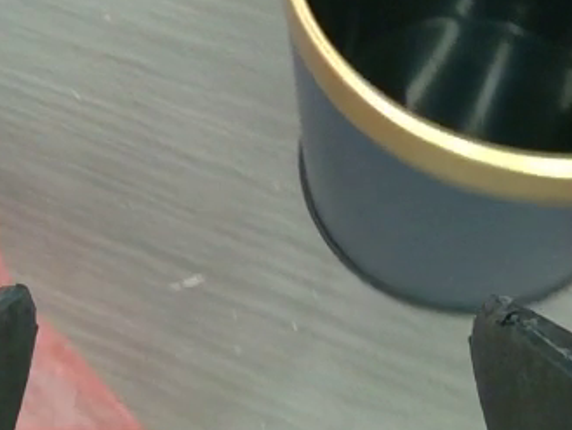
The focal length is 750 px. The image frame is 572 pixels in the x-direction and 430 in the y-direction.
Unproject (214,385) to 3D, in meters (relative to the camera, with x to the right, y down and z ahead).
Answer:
(-0.049, 0.117, 0.517)

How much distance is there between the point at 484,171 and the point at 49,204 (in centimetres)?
38.4

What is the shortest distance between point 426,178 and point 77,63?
38.7cm

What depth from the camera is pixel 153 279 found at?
0.542 metres

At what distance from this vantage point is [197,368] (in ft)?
1.711

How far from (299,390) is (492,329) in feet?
1.282

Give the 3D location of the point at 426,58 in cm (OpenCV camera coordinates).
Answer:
(10.4, -11.6, 55.9)

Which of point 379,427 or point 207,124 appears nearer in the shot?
point 379,427

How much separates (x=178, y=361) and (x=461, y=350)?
194 mm

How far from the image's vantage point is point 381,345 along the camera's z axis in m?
0.516

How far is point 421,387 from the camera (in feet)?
1.663

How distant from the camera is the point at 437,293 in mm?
477

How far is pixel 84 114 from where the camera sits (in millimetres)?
584

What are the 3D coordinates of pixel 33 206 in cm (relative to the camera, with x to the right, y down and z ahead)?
(-19.2, -0.7, 56.5)

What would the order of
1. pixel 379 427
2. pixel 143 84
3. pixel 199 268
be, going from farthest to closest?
pixel 143 84, pixel 199 268, pixel 379 427

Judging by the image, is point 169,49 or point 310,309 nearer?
point 310,309

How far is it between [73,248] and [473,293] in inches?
11.30

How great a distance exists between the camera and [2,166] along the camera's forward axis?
57.7 centimetres

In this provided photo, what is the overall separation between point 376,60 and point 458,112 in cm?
7.1

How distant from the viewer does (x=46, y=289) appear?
54.6 centimetres

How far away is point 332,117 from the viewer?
1.060 ft

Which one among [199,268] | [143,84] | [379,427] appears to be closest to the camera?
[379,427]
